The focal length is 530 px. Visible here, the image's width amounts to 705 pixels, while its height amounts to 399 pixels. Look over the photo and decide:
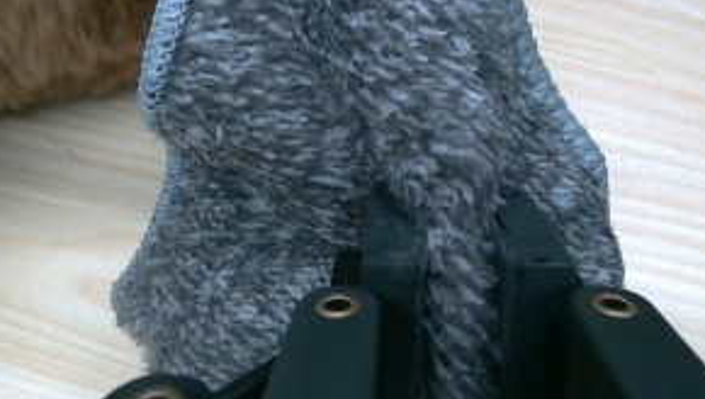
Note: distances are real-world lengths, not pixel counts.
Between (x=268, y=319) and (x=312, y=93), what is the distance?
0.140ft

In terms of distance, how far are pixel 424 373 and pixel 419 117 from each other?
4.1cm

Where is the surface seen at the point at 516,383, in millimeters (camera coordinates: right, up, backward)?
(25, -27, -78)

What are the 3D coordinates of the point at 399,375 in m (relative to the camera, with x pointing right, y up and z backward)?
(0.007, -0.026, -0.077)

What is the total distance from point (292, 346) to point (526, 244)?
0.038m

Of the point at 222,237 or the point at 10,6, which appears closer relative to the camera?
the point at 222,237

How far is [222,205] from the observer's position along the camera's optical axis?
111 millimetres

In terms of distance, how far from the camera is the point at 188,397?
2.41 inches

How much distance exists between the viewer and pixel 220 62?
0.097 m

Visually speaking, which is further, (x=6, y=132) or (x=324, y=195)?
(x=6, y=132)

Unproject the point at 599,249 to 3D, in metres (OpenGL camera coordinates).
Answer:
(0.050, -0.010, -0.103)

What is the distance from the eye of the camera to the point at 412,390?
7.8 centimetres

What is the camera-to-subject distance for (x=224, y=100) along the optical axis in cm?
9.8

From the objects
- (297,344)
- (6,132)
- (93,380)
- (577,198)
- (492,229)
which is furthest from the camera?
(6,132)

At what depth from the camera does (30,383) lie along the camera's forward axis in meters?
0.193

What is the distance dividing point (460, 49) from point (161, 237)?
0.074 meters

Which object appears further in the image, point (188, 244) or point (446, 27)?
point (188, 244)

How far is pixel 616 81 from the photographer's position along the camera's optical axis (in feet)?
0.855

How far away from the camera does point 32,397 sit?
7.50 inches

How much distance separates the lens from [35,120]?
0.247 meters

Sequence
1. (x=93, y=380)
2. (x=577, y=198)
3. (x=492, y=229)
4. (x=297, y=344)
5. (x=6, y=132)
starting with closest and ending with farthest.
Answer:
1. (x=297, y=344)
2. (x=492, y=229)
3. (x=577, y=198)
4. (x=93, y=380)
5. (x=6, y=132)

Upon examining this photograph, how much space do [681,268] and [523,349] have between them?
176 mm
